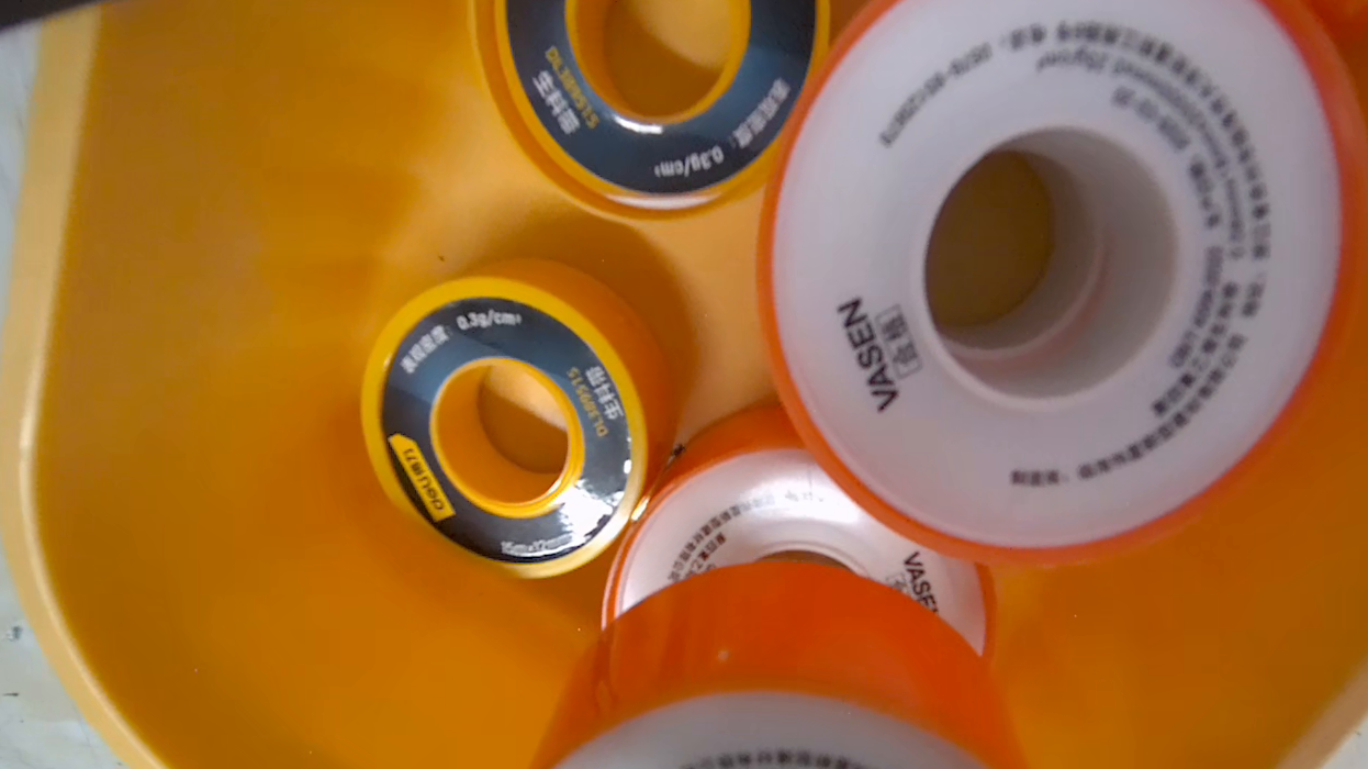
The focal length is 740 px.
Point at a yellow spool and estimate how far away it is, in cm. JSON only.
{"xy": [523, 340], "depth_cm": 13.2}
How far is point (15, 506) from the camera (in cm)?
9.8
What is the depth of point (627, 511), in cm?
14.1
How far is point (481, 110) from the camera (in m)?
0.13
